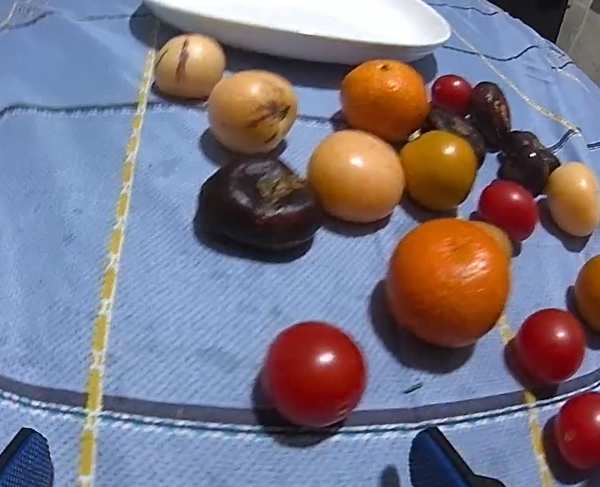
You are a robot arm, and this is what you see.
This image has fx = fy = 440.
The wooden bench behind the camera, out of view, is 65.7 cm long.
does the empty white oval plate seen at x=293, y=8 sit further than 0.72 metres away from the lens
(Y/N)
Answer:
N
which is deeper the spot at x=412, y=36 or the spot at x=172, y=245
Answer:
The spot at x=412, y=36
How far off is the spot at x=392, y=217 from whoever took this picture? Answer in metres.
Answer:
~0.197 metres
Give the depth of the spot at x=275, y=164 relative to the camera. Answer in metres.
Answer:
~0.176 metres
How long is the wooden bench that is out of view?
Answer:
65.7 cm
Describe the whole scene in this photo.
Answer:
Assorted round and oval fruits in red, orange, pale yellow and dark brown are scattered over a blue cloth with yellow and dark stripes. A white dish sits at the far edge of the cloth, and two dark blue gripper tips show at the bottom of the view. Bright light casts distinct shadows beside the items.
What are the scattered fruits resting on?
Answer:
They are resting on a blue cloth with stripes.
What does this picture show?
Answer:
It shows a gripper's view of colorful small fruits spread out on a blue striped cloth near a white dish.
